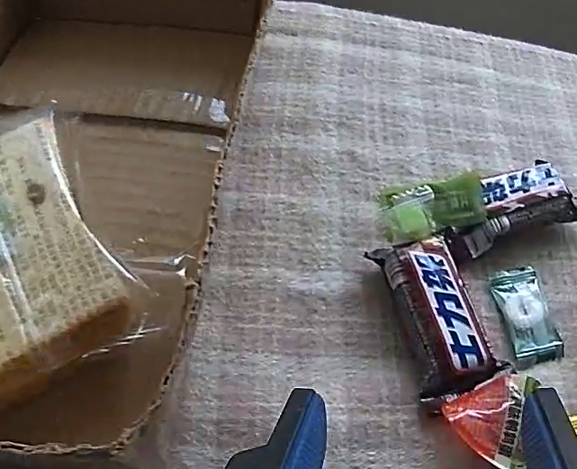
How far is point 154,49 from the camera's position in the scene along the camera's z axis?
0.303 m

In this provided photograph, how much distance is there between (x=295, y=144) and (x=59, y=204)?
0.411 ft

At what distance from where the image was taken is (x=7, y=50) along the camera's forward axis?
0.295 metres

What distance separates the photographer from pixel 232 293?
0.761 ft

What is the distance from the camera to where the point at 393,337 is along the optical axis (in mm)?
226

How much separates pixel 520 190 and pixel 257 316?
0.136 metres

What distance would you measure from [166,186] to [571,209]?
0.649ft

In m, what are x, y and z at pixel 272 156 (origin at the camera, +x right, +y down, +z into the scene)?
(-0.009, -0.038, 0.273)

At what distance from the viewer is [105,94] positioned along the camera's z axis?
281mm

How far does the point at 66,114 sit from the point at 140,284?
0.362ft

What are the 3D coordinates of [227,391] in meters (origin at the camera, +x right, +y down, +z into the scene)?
(-0.025, 0.059, 0.206)

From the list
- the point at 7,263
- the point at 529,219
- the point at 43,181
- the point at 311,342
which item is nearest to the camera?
the point at 7,263

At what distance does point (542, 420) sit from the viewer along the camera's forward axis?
9.4 cm

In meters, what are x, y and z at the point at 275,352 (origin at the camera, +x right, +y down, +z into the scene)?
(-0.006, 0.046, 0.218)

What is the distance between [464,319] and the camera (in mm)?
212

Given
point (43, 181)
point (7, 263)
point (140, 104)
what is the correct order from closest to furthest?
1. point (7, 263)
2. point (43, 181)
3. point (140, 104)

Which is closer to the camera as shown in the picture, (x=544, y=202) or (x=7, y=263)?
(x=7, y=263)

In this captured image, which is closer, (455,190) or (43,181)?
(43,181)

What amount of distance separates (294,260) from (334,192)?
0.042m

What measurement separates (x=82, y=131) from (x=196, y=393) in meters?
0.145

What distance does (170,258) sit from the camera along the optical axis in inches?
9.14

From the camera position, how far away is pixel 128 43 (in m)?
0.305

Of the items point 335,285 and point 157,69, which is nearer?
point 335,285
